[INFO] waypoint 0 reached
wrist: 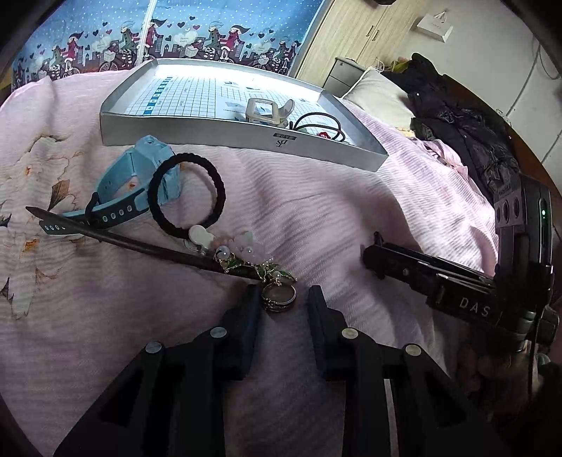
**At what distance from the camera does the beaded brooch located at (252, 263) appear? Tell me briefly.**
Close to 4 inches.

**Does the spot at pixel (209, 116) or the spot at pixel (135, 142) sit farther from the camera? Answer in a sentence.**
The spot at pixel (209, 116) is deeper.

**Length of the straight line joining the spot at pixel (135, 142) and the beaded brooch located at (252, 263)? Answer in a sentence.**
I'd say 6 inches.

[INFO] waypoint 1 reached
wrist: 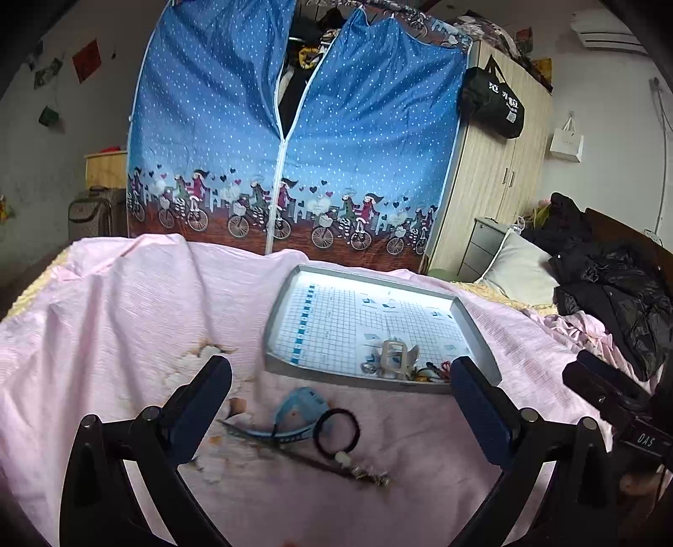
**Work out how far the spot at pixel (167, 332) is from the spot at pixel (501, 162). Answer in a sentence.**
It's about 62 inches.

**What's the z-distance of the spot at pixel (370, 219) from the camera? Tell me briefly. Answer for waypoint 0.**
Depth: 8 inches.

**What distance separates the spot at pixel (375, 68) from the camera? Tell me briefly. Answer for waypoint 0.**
Maybe 33 inches.

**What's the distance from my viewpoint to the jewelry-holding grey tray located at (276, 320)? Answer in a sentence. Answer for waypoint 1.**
The jewelry-holding grey tray located at (276, 320) sits about 15 inches away.

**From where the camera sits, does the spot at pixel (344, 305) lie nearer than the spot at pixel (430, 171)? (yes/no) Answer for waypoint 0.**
Yes.

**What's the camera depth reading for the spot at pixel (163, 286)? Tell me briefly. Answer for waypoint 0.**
4 inches from the camera.

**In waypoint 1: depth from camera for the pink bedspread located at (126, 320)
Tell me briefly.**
11 inches from the camera.

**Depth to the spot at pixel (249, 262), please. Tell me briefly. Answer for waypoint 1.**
Estimated at 21 inches.

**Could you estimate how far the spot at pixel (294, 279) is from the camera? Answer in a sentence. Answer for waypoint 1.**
The spot at pixel (294, 279) sits about 19 inches away.

